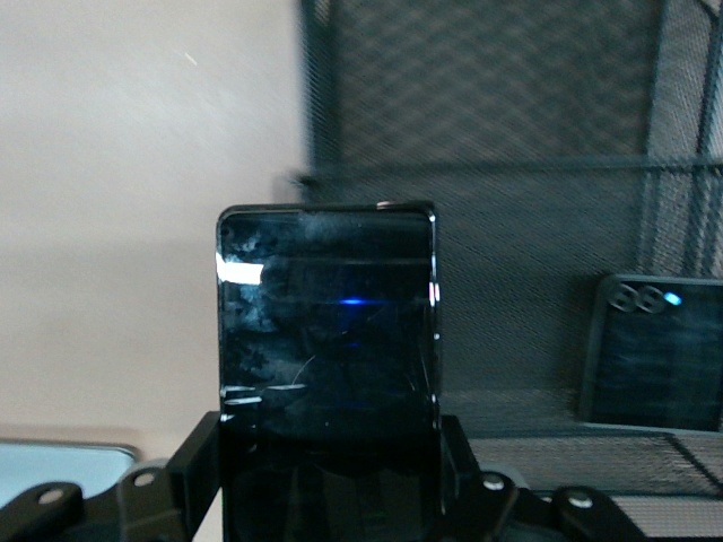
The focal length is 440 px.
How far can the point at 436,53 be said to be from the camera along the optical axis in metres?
0.323

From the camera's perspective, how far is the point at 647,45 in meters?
0.317

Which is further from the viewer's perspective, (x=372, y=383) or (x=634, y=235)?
(x=634, y=235)

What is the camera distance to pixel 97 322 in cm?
37.7

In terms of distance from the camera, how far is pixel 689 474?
273 mm

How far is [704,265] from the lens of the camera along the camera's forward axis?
0.295 metres

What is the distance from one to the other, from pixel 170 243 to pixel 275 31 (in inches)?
7.32

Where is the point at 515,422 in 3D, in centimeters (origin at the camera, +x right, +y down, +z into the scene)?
(12.4, 12.3, 35.5)

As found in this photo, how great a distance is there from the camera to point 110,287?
0.370 m

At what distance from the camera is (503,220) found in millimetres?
344

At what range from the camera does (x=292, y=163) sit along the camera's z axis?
34.3cm

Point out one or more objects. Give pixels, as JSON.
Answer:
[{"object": "long slim black glass-faced phone", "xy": [328, 328]}, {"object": "small squarish black phone", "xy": [650, 351]}]

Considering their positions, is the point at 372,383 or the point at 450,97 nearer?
the point at 372,383

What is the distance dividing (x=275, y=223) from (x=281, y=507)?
0.092m

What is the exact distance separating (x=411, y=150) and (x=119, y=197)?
0.786 feet

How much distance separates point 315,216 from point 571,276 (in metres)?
0.277

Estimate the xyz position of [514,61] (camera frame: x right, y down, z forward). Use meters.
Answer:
(0.112, -0.157, 0.323)

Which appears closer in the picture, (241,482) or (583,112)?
(241,482)
